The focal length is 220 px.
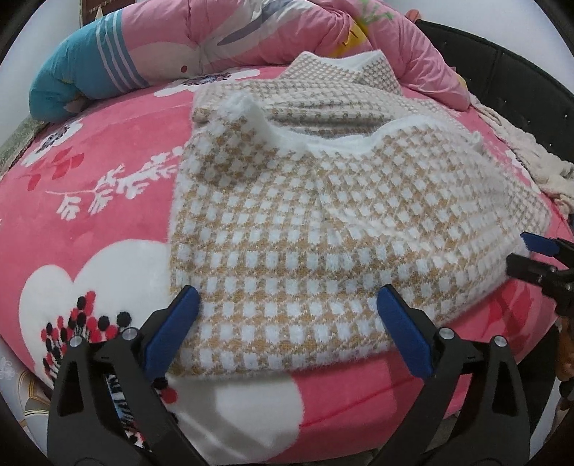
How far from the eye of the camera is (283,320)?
9.0 cm

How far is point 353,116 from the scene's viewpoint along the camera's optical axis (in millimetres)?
193

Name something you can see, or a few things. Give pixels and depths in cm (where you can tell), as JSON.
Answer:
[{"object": "pink floral blanket", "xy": [88, 200]}, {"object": "cream cloth", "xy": [541, 160]}, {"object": "dark headboard", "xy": [504, 80]}, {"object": "large tan-and-white checked knit sweater", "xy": [305, 221], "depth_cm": 11.9}]

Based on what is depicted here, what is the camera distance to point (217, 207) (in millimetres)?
125

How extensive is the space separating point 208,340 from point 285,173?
11.3 cm

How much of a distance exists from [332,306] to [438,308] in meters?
0.060

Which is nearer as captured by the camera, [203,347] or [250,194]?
[203,347]

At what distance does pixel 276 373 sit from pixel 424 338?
0.210 feet

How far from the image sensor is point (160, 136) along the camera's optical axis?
214 millimetres

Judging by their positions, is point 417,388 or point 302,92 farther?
point 302,92

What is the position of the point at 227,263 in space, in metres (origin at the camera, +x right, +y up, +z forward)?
(-0.029, -0.015, 0.107)

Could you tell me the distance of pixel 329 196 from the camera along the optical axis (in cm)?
13.5

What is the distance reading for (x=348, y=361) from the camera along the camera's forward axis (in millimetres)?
89

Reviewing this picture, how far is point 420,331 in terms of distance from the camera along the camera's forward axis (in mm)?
62

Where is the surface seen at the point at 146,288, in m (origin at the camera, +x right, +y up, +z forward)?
(-0.080, -0.032, 0.105)

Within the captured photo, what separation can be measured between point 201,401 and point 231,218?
0.098 metres

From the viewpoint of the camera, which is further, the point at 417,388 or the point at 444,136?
the point at 444,136

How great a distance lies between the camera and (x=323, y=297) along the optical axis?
9.8 centimetres
